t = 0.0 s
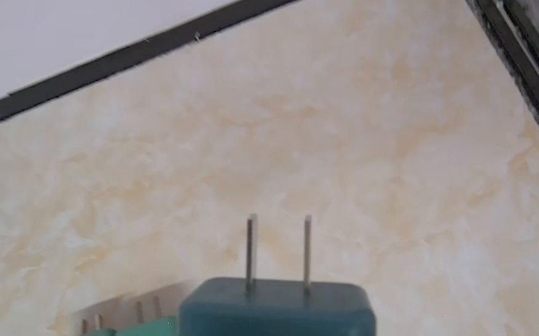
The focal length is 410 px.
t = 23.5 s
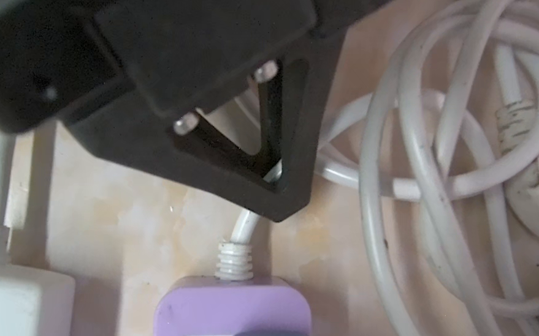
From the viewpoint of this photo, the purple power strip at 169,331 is 11.7 cm away.
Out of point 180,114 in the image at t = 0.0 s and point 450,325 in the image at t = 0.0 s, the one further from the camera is point 180,114 in the image at t = 0.0 s.
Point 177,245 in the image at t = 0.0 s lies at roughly 29.4 cm from the camera.
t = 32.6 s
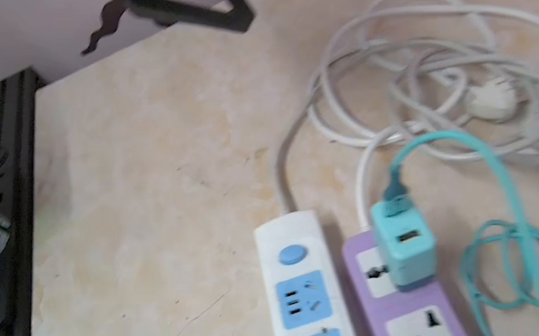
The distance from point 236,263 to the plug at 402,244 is 15.4 cm.
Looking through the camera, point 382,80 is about 42.9 cm away.
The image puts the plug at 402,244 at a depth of 23.0 cm.
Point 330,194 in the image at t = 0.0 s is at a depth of 29.0 cm.
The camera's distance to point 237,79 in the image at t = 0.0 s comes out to 33.9 cm.
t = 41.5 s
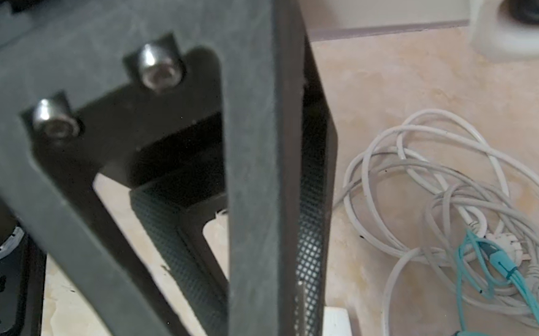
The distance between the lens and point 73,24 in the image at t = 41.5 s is 7.3 cm.
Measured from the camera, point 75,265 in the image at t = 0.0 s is 30.0 cm away.
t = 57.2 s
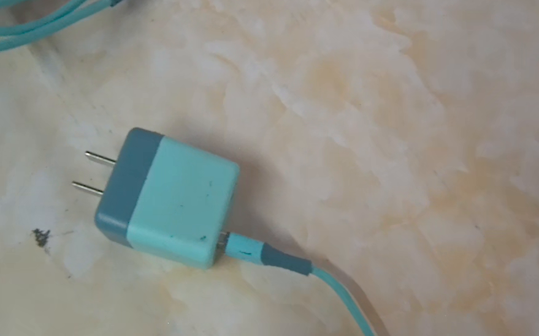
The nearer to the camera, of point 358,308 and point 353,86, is point 358,308.
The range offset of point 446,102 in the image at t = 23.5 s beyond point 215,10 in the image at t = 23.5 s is 7.5 cm.
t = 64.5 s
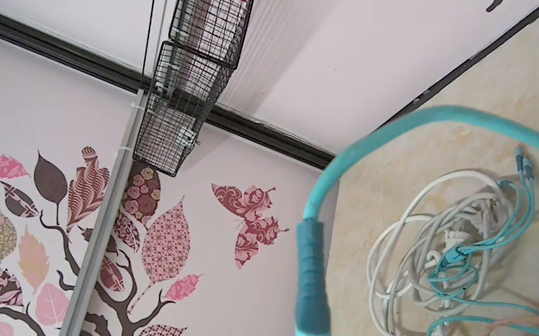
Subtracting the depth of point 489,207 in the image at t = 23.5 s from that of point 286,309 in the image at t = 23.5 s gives -4.2 cm.
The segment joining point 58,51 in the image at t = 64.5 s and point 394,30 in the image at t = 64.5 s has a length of 62.0 cm.
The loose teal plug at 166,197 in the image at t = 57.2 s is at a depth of 15.5 cm.
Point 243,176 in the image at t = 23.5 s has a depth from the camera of 12.0 cm.
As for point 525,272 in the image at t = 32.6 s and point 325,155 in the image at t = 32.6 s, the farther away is point 325,155 in the image at t = 32.6 s.
